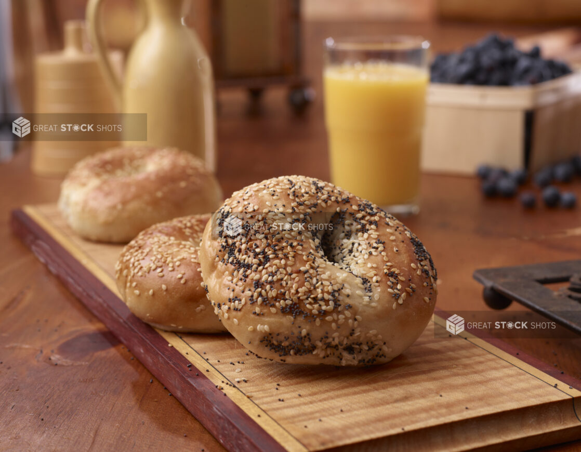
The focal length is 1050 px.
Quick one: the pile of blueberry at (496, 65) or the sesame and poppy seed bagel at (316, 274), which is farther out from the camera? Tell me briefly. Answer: The pile of blueberry lies farther out.
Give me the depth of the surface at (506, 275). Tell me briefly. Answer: Close to 561 millimeters.
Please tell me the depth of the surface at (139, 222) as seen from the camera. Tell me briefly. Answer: The depth is 641 millimeters.
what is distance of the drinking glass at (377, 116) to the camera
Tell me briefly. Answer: I'd estimate 724 millimeters.
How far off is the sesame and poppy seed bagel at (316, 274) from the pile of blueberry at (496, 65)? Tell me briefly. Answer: It comes to 376 millimeters.
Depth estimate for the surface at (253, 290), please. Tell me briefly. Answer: 497 millimeters or so.
